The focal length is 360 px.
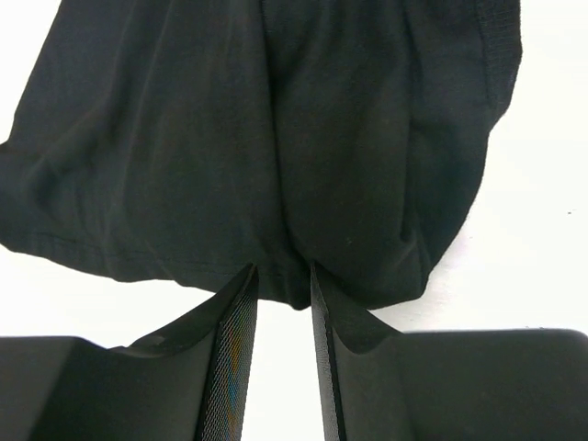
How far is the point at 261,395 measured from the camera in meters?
0.199

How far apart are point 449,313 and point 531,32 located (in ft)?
0.325

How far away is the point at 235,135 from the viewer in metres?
0.152

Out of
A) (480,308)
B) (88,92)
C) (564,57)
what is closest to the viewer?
(564,57)

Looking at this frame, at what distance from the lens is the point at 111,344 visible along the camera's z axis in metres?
0.278

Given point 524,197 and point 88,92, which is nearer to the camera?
point 524,197

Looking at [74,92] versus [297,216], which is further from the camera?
[74,92]

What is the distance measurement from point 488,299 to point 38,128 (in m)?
0.309

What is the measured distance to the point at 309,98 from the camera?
13.8cm

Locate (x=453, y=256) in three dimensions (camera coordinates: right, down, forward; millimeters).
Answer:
(59, 12, 135)

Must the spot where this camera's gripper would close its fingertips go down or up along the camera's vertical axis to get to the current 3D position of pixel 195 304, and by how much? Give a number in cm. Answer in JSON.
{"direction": "down", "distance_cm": 2.9}

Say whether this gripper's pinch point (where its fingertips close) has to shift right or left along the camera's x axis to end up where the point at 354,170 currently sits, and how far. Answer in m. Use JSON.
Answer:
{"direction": "right", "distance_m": 0.027}

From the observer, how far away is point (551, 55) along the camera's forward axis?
4.33 inches

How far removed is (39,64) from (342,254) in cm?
25.6

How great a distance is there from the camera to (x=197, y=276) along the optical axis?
0.628ft

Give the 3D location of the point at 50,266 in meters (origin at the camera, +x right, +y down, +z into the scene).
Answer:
(-0.216, 0.038, 0.315)

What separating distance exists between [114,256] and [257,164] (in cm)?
13.8

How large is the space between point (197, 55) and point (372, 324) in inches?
5.48

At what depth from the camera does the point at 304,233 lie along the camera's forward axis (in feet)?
0.483

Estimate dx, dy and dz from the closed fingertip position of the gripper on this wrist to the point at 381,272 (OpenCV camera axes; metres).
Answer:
(0.037, -0.001, -0.014)

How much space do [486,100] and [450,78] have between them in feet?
0.043

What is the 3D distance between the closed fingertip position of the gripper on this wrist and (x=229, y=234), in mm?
37

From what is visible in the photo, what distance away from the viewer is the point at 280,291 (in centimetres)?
16.6

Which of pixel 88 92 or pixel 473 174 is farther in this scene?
pixel 88 92

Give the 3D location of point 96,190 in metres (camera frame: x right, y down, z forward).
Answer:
(-0.128, -0.021, 0.230)

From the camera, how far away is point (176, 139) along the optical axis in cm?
17.2

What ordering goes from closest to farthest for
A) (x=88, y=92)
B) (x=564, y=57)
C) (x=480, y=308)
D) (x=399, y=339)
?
1. (x=399, y=339)
2. (x=564, y=57)
3. (x=480, y=308)
4. (x=88, y=92)
